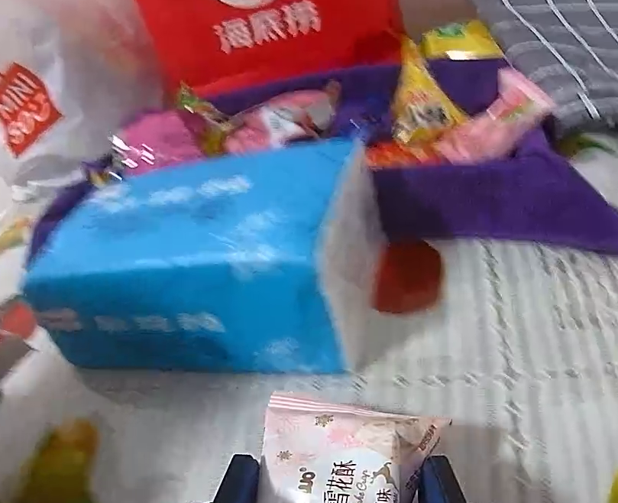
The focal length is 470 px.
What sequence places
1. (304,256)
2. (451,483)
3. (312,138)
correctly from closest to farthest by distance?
(451,483)
(304,256)
(312,138)

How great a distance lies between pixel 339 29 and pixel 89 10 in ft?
0.857

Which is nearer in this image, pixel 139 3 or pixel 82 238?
pixel 82 238

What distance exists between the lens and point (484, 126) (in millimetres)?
246

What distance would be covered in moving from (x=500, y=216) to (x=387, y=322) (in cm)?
7.6

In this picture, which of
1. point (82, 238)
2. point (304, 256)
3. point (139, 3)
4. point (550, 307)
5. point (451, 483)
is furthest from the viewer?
point (139, 3)

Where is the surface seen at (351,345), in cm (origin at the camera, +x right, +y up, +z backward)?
(1.5, -3.4, -16.8)

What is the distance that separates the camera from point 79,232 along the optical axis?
0.205 metres

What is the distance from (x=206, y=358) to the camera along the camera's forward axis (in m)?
0.186

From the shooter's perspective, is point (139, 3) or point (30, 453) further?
point (139, 3)

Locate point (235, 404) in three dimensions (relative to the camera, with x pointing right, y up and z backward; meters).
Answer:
(-0.029, -0.058, -0.174)

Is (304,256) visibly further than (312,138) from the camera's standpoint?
No

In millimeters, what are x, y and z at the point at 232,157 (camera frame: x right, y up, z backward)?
(-36, 45, -217)

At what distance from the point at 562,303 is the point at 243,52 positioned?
14.00 inches

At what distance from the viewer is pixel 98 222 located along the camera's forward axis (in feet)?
0.673

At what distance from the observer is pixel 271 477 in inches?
4.10

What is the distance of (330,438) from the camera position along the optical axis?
4.31 inches

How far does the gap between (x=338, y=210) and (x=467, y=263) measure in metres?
0.076

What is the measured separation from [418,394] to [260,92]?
0.338 metres

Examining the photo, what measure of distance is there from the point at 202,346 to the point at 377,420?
9.3 cm

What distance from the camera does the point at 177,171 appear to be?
0.222 meters

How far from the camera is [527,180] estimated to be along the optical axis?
195mm

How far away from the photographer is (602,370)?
142mm
